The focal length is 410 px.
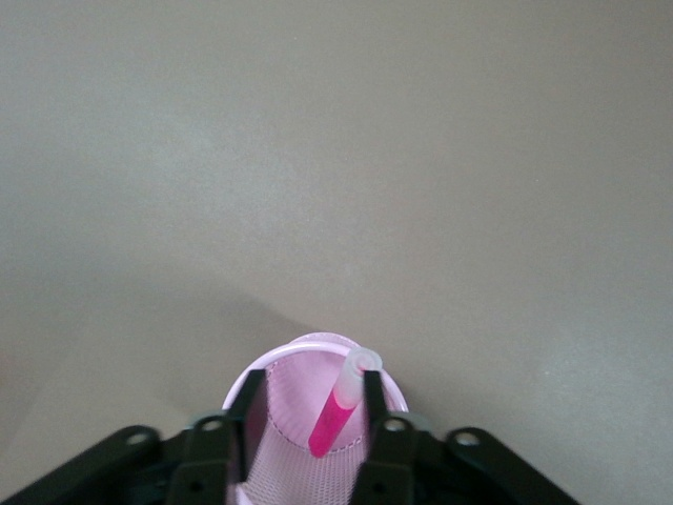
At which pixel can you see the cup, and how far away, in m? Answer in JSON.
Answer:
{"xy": [289, 426], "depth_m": 0.269}

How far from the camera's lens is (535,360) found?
0.281 metres

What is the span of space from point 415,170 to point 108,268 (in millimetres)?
231

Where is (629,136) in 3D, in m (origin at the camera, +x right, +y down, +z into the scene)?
(0.213, -0.089, 0.297)

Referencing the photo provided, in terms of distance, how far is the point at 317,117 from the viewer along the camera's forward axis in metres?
0.299

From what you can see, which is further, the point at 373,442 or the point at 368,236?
the point at 368,236

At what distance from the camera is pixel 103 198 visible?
0.964 ft

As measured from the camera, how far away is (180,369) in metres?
0.281

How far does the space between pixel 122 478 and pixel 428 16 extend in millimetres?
338

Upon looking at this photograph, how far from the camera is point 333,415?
0.191m

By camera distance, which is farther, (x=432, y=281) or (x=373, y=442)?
(x=432, y=281)

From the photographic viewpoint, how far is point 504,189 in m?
0.293

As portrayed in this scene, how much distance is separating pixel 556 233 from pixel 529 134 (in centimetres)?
7.5

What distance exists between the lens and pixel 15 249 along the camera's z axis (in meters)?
0.290

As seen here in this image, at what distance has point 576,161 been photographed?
0.969 ft

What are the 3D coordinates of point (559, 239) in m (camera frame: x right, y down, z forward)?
(0.158, -0.013, 0.289)

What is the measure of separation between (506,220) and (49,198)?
330 mm

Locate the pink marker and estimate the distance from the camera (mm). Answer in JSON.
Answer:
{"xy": [339, 416], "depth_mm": 188}
